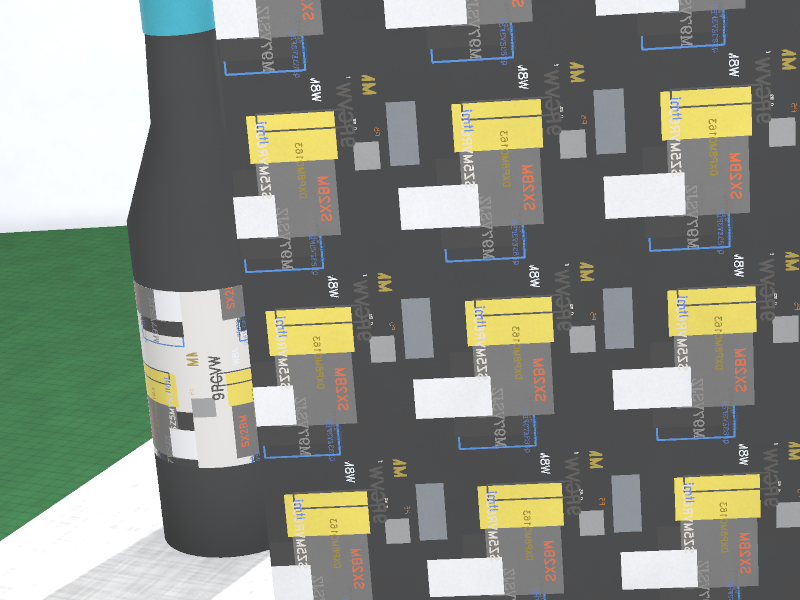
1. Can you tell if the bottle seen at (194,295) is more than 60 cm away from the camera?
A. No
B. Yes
B.
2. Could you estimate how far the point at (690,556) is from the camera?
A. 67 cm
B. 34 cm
A.
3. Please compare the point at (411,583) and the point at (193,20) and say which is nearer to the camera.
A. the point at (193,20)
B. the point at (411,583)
B.
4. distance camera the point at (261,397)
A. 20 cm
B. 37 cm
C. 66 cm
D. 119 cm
C.
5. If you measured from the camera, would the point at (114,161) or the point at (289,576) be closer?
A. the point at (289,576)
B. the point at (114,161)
A.
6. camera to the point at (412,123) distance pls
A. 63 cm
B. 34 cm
A.
